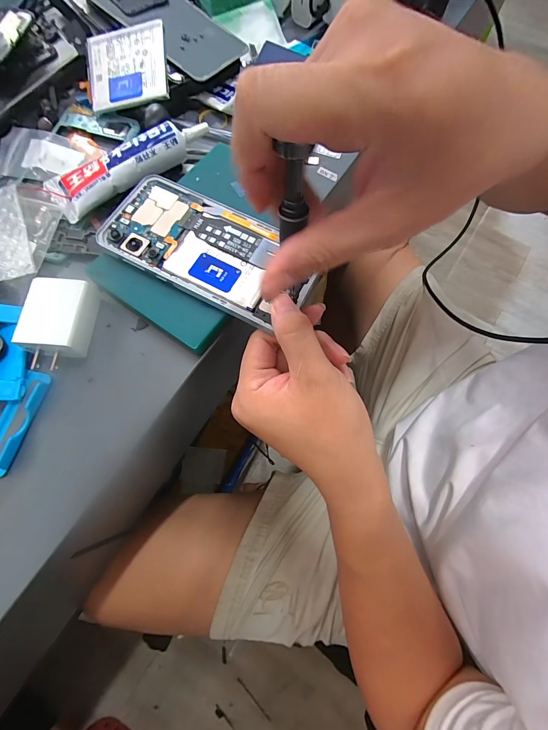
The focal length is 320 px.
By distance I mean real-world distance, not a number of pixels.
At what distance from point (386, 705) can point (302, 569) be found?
134mm

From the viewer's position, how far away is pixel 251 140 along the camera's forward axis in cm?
12.3

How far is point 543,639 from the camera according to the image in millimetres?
169

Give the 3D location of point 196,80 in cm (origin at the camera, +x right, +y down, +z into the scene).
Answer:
(-7.3, -26.7, 29.6)

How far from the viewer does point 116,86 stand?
286 millimetres

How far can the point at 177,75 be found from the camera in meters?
0.296

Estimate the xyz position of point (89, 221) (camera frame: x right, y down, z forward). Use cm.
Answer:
(-15.5, -12.0, 26.6)

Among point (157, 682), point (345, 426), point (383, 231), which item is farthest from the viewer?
point (157, 682)

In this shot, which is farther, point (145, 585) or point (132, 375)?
point (145, 585)

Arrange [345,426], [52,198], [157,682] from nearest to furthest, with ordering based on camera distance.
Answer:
[345,426] < [52,198] < [157,682]

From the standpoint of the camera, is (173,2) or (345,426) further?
(173,2)

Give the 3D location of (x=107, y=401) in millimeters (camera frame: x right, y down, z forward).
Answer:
(-116, 26, 221)

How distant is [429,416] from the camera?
394mm

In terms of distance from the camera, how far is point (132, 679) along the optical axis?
739 mm

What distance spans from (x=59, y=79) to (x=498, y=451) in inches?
21.76

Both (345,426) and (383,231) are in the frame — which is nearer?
(383,231)

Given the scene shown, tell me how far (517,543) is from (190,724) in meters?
0.925

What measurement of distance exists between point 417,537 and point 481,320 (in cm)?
95.3

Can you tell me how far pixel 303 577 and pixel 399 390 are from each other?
273 mm

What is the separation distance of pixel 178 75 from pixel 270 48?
111 millimetres

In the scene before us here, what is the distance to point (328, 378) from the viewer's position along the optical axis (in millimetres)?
193

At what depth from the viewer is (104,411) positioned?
219mm

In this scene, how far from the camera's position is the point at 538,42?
1483mm
